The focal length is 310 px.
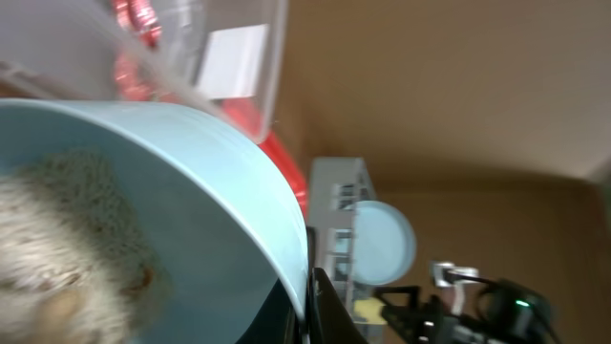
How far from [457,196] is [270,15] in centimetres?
104.2

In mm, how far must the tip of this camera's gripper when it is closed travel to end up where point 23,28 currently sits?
223

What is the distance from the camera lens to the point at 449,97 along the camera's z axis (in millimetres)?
683

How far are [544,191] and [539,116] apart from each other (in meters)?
0.445

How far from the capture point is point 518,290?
0.430m

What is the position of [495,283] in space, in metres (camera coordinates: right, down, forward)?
(0.276, 0.162, 0.450)

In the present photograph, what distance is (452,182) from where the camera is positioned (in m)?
1.063

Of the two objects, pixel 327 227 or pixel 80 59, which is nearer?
pixel 80 59

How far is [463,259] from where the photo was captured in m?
1.047

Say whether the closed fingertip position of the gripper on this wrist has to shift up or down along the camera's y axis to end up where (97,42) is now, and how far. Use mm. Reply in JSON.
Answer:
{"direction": "up", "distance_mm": 130}

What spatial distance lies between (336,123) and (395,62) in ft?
0.800

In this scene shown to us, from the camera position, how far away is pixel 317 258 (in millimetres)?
584

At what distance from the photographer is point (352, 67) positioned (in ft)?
2.066

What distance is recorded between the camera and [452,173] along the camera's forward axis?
100.1 centimetres

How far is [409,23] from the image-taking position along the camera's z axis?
20.68 inches

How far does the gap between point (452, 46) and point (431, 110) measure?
0.192m

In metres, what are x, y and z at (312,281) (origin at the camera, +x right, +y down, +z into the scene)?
(0.001, 0.028, 0.080)

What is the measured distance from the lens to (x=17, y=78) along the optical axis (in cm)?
18.0

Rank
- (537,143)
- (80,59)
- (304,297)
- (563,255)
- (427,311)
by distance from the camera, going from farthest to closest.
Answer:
(563,255) → (537,143) → (427,311) → (80,59) → (304,297)

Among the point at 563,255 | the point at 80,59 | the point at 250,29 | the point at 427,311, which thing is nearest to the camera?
the point at 80,59

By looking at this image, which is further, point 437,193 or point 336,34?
point 437,193

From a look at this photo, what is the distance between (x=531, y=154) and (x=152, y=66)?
976 mm

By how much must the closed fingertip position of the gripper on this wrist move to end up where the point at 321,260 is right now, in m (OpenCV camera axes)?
(0.028, 0.130, 0.486)

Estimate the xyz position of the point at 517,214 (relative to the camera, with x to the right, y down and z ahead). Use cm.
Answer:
(70.8, 13.9, 103.0)

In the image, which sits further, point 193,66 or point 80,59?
point 193,66

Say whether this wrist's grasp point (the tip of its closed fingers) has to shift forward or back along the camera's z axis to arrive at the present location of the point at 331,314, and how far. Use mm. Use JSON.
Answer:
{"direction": "back", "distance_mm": 31}

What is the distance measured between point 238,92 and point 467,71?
52.4 cm
